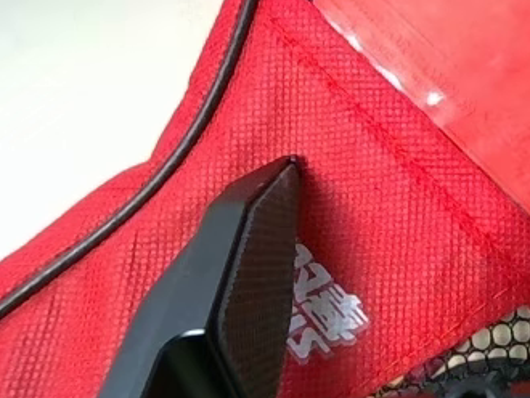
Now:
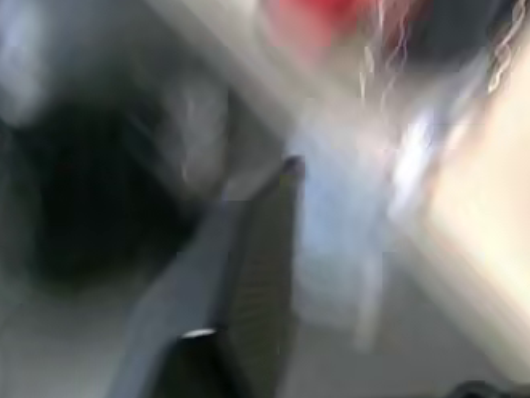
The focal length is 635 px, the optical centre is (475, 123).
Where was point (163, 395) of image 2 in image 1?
on the gripper
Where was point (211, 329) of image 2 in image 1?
on the gripper
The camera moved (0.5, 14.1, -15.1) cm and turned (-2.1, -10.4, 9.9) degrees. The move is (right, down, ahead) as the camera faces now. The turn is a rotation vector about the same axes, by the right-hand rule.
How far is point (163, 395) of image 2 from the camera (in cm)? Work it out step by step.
Same point in image 1: it moves with the camera, so can't triangulate
Depth by eye ~ 7.4 cm
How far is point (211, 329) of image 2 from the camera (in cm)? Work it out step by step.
Same point in image 1: it moves with the camera, so can't triangulate
Depth by eye ~ 7.9 cm
